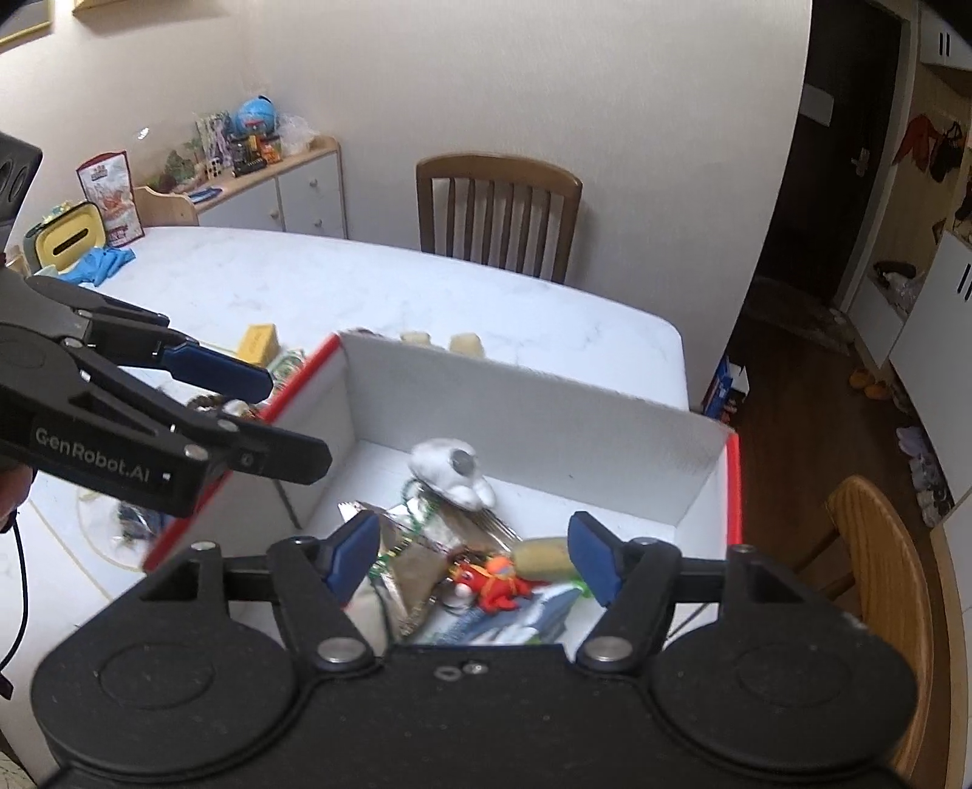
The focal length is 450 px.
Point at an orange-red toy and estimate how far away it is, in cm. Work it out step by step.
Location: (497, 584)
Endpoints: (477, 597), (511, 562)
Apparent span = sqrt((511 - 477)^2 + (597 - 562)^2) = 49 px
Actual span ≈ 2.9 cm
Distance = focal length * actual span / apparent span = 450 * 2.9 / 49 = 26.6 cm
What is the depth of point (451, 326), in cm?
51.4
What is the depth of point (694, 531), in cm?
27.7
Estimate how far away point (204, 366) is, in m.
0.183
